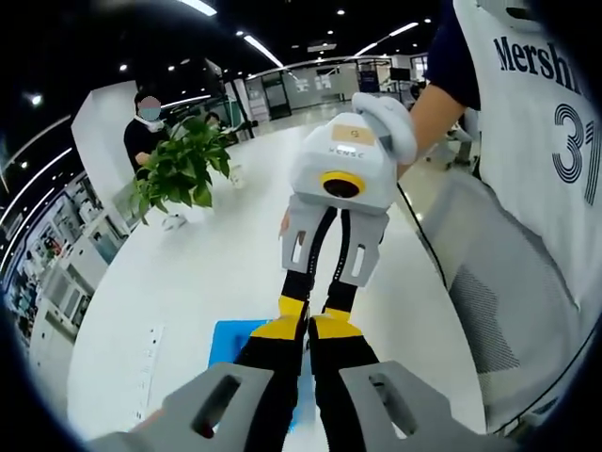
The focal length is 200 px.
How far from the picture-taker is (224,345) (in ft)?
0.840

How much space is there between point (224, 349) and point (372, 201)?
299mm

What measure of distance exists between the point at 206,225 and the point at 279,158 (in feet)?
1.678

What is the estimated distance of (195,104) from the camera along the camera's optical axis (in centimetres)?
414.9

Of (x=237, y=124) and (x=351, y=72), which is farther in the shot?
(x=351, y=72)

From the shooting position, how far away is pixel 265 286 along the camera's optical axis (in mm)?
369

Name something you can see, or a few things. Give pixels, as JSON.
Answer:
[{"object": "numbered shirt", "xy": [527, 170]}]

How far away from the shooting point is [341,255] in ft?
0.518

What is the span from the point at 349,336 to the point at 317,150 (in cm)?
9.9

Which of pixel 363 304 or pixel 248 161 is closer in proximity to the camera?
pixel 363 304

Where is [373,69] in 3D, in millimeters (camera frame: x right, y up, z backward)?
(2123, 4784, -4322)

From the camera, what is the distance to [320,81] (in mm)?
4972

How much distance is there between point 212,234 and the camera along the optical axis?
0.555 metres

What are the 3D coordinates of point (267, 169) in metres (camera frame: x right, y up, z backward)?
(-0.163, 0.254, -0.851)

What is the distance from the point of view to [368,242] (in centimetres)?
15.3

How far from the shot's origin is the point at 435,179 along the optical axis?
5.915ft

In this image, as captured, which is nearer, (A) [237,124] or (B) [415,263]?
(B) [415,263]

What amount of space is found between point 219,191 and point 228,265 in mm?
474
